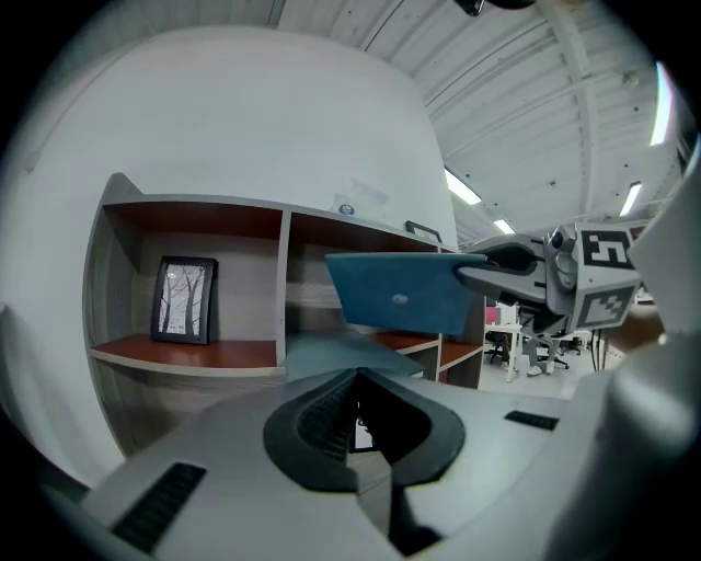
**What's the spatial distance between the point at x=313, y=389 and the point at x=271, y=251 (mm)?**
301 millimeters

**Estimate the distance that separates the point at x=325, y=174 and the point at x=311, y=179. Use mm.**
42 millimeters

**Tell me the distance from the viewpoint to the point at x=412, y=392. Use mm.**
70 millimeters

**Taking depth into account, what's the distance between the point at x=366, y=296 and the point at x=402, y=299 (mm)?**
54 millimeters

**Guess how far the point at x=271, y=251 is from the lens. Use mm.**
311 millimeters

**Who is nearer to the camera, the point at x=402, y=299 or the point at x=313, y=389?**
The point at x=313, y=389

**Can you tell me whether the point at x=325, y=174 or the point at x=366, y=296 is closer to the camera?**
The point at x=366, y=296

